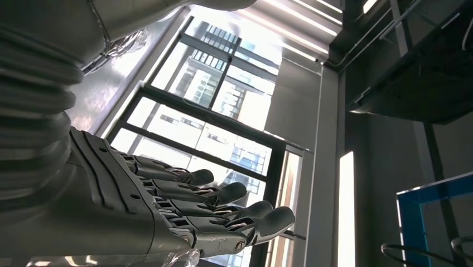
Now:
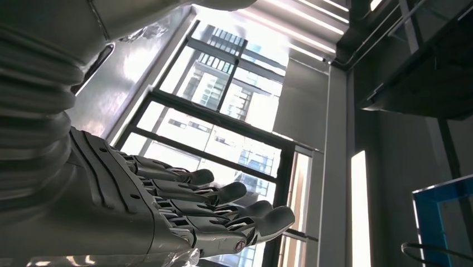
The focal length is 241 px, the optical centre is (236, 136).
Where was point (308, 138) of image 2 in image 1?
[299, 138]
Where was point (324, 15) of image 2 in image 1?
[319, 16]
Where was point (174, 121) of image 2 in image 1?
[166, 117]
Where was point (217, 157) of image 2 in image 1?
[208, 154]
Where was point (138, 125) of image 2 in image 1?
[128, 121]
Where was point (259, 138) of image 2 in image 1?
[250, 136]
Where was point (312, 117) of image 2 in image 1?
[303, 117]
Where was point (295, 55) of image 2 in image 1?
[288, 55]
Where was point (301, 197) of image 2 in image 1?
[291, 196]
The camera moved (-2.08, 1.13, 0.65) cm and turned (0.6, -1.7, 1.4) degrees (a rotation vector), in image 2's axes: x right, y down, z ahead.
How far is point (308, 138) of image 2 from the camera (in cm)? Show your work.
Match in image 1: (299, 138)
Lens distortion: small
Corrected for the turn = (299, 138) rotated by (-0.6, 1.7, -1.4) degrees = (307, 139)
Parallax in x = 307 − 308 = -1 px, too small to triangulate
Depth by eye ≈ 418.7 cm
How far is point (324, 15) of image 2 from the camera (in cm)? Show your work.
Match in image 1: (319, 16)
Lens distortion: small
Corrected for the turn = (319, 16) rotated by (-0.6, 1.7, -1.4) degrees = (324, 16)
Parallax in y = 16 − 15 = 1 px, too small to triangulate
Depth by eye ≈ 445.7 cm
